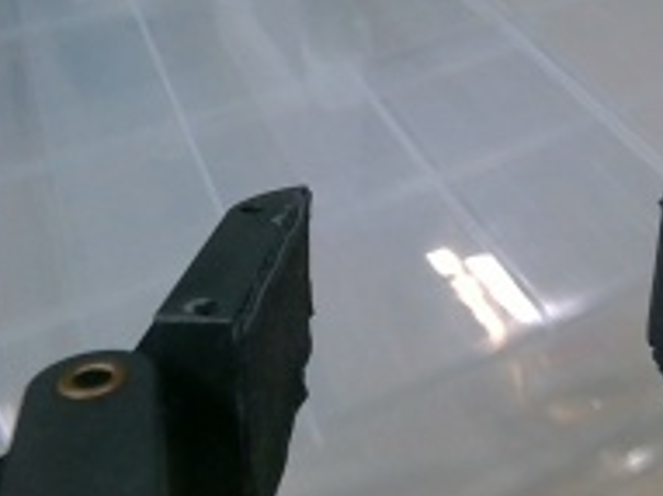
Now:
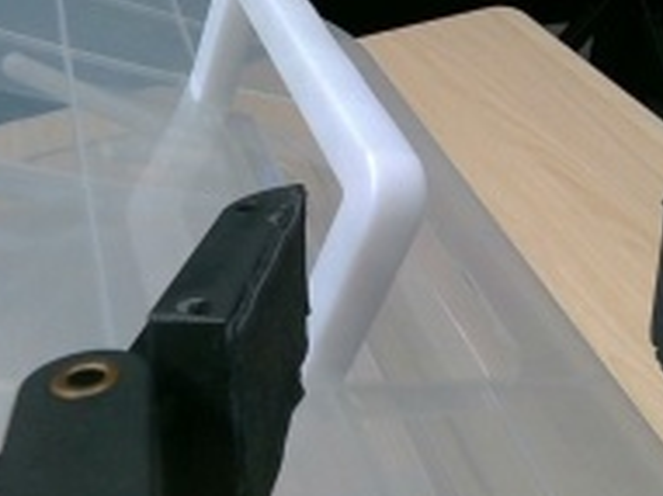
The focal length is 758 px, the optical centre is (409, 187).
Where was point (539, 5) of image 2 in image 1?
out of view
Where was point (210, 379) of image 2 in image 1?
on the gripper
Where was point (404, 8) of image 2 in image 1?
out of view
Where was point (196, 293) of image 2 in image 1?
on the gripper
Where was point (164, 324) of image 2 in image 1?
on the gripper
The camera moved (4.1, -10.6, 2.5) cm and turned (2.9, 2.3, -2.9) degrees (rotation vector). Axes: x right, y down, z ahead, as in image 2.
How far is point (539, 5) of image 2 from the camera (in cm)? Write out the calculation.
Match in image 1: out of view, so can't triangulate
Depth by eye ≈ 148.8 cm
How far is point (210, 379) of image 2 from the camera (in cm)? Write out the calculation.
Match in image 1: it moves with the camera, so can't triangulate
Depth by eye ≈ 7.1 cm
